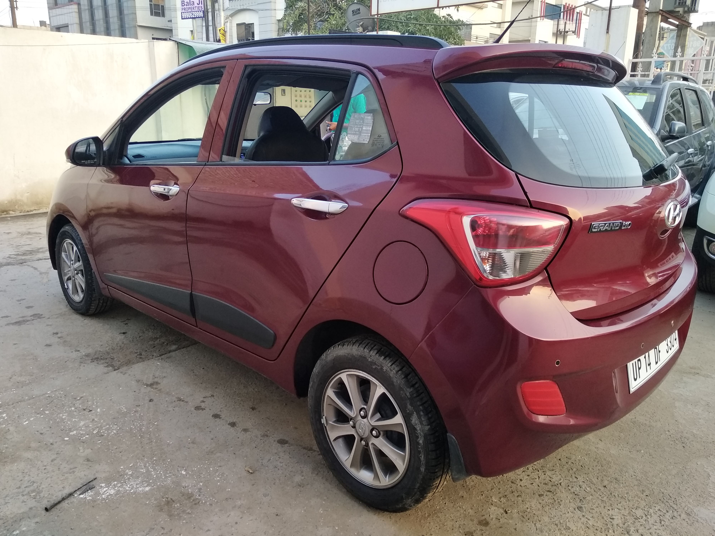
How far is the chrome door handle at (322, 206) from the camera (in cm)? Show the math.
Edges: (291, 203), (347, 207)
True size ≈ 17.6 cm
Apparent size = sqrt((347 - 291)^2 + (207 - 203)^2) = 56 px
Focal length ≈ 540 px
Distance = focal length * true size / apparent size = 540 * 17.6 / 56 = 169.7 cm
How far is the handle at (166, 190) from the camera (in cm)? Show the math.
Edges: (149, 189), (179, 190)
True size ≈ 13.1 cm
Apparent size = sqrt((179 - 149)^2 + (190 - 189)^2) = 30 px
Distance = focal length * true size / apparent size = 540 * 13.1 / 30 = 235.8 cm
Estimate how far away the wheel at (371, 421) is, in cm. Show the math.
Edges: (342, 370), (389, 487)
True size ≈ 41.1 cm
Apparent size = sqrt((389 - 342)^2 + (487 - 370)^2) = 126 px
Distance = focal length * true size / apparent size = 540 * 41.1 / 126 = 176.1 cm
